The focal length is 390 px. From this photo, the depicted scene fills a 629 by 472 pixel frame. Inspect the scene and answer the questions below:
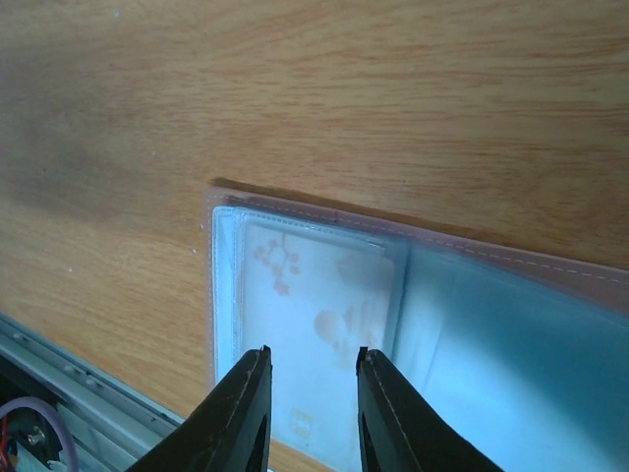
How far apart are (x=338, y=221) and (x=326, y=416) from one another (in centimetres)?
7.1

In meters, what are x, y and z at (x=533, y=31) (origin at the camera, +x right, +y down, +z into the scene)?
(0.053, -0.048, 0.091)

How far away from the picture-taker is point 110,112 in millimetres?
182

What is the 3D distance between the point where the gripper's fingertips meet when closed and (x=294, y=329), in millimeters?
43

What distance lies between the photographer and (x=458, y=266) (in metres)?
0.110

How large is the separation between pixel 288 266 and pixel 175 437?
0.079m

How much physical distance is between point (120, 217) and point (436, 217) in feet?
0.519

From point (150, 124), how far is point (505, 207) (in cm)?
14.5

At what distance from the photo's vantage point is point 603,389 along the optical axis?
99 mm

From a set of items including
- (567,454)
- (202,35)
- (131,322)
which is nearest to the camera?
(567,454)

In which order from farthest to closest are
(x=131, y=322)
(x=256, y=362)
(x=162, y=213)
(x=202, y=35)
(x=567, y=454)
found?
(x=131, y=322)
(x=162, y=213)
(x=202, y=35)
(x=567, y=454)
(x=256, y=362)

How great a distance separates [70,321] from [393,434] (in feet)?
0.851

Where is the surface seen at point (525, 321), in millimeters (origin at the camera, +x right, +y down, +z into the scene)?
(58, 24, 104)

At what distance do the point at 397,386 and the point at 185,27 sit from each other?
0.146 m

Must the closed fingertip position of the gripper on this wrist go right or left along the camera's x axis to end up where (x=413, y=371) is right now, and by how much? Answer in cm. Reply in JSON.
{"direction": "right", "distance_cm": 3.1}

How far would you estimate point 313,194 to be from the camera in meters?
0.134

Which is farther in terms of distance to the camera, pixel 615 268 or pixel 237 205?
pixel 237 205

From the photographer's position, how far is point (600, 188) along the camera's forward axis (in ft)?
0.300

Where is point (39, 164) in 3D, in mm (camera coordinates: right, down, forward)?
(-162, -41, 227)

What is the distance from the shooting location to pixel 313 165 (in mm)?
131

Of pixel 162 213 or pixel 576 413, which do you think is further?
pixel 162 213

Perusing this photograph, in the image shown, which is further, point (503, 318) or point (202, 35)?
point (202, 35)

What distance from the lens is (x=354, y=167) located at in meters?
0.123

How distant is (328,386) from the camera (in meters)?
0.136

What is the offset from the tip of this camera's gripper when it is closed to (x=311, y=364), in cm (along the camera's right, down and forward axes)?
(-0.1, 1.3, 4.2)

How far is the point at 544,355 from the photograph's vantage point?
104 mm

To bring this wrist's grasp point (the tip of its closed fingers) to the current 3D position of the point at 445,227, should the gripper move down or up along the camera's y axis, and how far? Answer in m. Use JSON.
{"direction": "up", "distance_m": 0.035}
